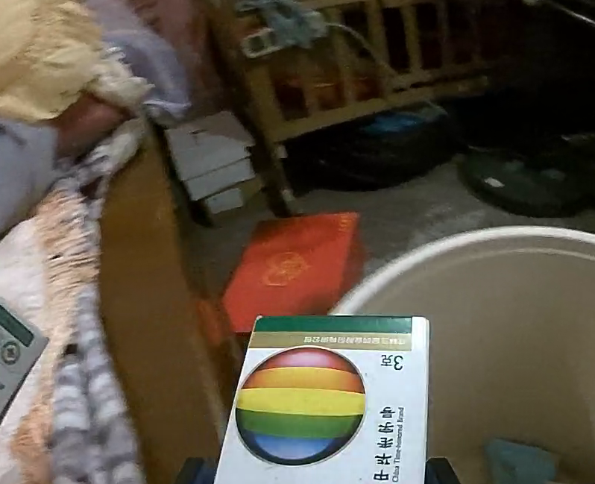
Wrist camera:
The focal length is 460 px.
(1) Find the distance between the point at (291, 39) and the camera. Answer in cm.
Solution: Approximately 88.6 cm
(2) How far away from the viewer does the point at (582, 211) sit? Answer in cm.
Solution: Approximately 94.4 cm
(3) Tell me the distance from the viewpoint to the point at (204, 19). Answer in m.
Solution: Approximately 1.304 m
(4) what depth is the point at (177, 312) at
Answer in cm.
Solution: Approximately 28.2 cm
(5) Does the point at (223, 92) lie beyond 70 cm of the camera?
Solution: Yes
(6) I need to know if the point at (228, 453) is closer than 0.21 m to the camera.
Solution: Yes
